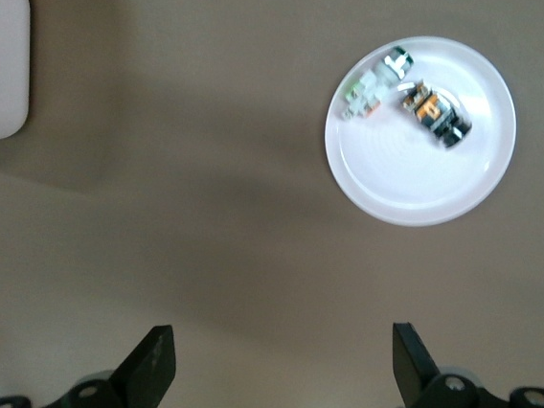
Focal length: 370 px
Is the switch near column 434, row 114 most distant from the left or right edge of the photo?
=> left
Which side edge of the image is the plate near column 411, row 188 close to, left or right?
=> right
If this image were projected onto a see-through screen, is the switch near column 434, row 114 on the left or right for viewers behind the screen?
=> left
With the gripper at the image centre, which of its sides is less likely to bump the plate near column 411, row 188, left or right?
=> left
